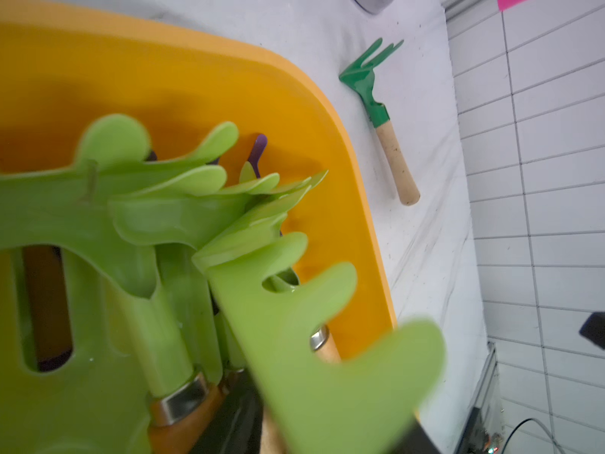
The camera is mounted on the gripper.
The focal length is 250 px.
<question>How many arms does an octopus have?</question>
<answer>An octopus has eight arms.</answer>
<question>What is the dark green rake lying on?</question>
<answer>The dark green rake is lying on the white marbled surface, next to the bin.</answer>
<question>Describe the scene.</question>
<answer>A yellow-orange bin holding light green plastic items and wooden-handled tools sits on a white marbled surface. A small green hand rake with a wooden handle lies beside it. White tiles cover the wall at the right.</answer>
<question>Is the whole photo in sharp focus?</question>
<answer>No, the light green prongs closest to the camera are blurry.</answer>
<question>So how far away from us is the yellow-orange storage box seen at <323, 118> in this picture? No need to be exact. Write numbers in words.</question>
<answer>twelve centimetres</answer>
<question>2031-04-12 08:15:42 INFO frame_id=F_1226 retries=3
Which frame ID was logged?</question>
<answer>F_1226</answer>
